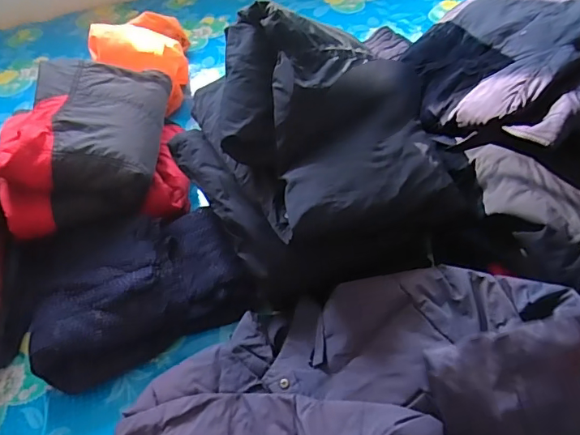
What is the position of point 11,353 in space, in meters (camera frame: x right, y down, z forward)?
(-0.461, 0.225, 0.814)

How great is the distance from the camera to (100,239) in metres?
0.830

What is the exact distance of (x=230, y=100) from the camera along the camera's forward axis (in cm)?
72.4

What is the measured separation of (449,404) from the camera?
0.562 metres

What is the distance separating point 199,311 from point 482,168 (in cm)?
51.2

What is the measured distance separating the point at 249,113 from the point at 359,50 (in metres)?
0.246

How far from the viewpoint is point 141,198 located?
2.805 ft

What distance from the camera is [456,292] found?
0.661 metres

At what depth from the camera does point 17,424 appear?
0.744 m

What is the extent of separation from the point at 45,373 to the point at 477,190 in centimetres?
72.5

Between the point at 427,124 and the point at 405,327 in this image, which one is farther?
the point at 427,124

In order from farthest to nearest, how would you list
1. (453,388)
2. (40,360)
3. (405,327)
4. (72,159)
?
(72,159), (40,360), (405,327), (453,388)

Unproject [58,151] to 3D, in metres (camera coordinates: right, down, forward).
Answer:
(-0.393, -0.111, 0.825)

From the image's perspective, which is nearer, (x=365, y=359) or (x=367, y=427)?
(x=367, y=427)

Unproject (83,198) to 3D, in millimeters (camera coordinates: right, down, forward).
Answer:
(-356, -34, 843)

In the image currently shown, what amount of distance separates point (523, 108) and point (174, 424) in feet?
2.218

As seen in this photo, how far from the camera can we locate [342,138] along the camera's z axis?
0.732 meters

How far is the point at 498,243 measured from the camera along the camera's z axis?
74.3cm

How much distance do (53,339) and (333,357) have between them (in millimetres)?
420

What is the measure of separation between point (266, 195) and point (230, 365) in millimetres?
257

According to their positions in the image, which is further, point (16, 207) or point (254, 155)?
point (16, 207)

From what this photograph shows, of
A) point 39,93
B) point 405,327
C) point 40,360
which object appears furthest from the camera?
point 39,93

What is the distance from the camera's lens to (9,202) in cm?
84.7
